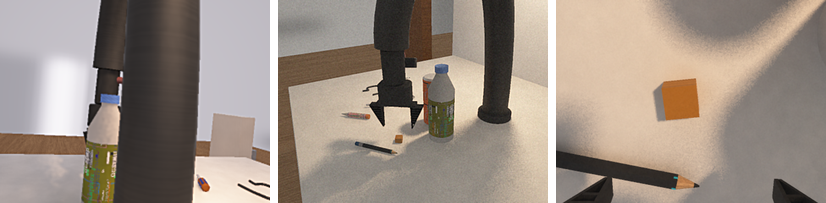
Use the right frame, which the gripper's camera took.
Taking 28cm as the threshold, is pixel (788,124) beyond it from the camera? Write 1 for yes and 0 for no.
0
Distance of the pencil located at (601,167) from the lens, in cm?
Around 18.0cm.
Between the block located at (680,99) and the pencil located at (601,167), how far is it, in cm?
Just about 6.0cm.
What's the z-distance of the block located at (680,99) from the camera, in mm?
Looks like 163mm.
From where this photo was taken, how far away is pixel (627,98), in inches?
That's 7.0in.
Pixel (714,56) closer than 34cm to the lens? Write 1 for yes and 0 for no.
1
